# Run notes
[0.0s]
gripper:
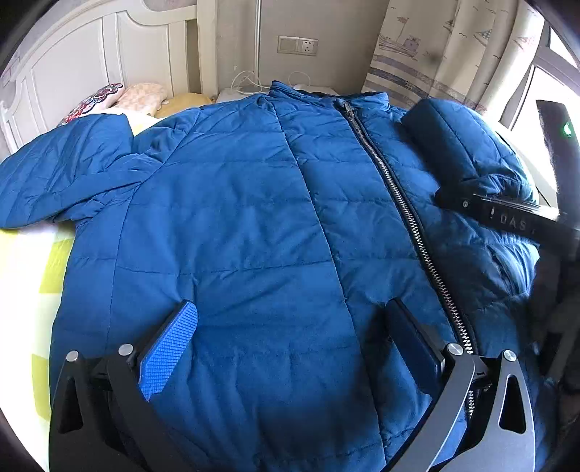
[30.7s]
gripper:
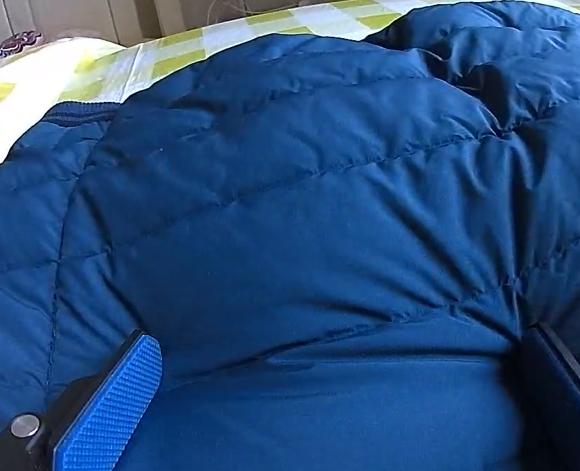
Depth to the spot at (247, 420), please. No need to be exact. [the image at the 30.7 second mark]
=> 4 inches from the camera.
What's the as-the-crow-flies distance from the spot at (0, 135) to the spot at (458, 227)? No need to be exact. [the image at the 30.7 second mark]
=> ~15 inches
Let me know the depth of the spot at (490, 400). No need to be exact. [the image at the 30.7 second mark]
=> I'd say 4 inches.
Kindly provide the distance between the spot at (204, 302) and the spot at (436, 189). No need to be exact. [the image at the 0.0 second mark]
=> 9 inches or so.
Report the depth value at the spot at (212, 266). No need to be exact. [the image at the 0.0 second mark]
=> 5 inches or so.
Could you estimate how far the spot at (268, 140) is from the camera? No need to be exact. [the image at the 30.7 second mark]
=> Roughly 5 inches.
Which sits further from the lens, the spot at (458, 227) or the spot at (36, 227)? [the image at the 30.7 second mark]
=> The spot at (36, 227), it's more distant.
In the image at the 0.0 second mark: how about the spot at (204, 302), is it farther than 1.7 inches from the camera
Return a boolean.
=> true
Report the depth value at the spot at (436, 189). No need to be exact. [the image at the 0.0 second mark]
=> It's roughly 7 inches from the lens.
